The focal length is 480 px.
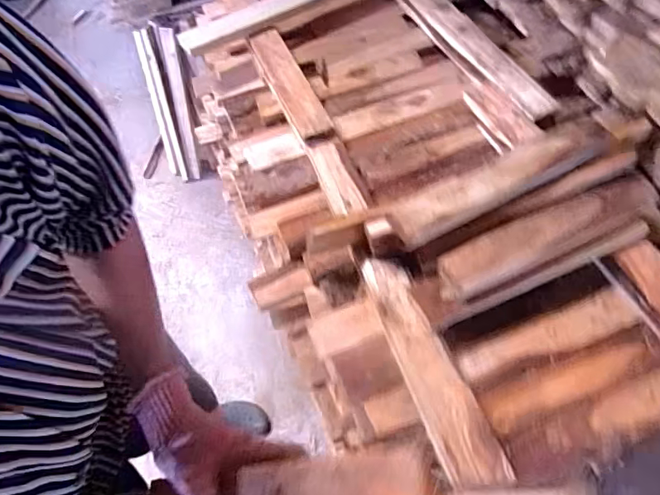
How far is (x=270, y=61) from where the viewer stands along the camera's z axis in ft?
2.635

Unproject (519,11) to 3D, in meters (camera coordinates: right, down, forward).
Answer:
(0.352, -0.439, 0.894)

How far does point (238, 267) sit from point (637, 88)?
3.667 ft

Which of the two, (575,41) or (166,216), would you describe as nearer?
(575,41)

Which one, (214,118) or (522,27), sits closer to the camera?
(522,27)

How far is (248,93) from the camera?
2.853ft

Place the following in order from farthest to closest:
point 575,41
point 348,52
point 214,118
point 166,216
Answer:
point 166,216
point 214,118
point 348,52
point 575,41

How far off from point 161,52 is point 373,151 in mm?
977

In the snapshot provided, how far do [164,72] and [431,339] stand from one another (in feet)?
4.220

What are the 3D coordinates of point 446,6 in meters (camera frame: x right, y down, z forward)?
(0.215, -0.445, 0.888)

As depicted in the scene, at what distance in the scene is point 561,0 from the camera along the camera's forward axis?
73.4 centimetres

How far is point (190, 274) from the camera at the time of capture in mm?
1481

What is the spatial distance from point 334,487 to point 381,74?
71.7cm

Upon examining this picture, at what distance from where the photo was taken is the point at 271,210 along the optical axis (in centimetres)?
72.7

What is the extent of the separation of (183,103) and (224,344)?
0.780 m

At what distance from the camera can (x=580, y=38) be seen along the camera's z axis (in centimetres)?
73.7

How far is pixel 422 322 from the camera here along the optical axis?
1.847 ft

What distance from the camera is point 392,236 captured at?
1.943 feet

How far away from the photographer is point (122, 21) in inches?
57.30

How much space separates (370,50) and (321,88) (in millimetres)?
128

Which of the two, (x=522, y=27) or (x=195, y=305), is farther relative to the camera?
(x=195, y=305)

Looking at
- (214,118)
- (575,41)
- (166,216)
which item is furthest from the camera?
(166,216)

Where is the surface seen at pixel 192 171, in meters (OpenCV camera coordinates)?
(-0.481, -0.265, 1.685)
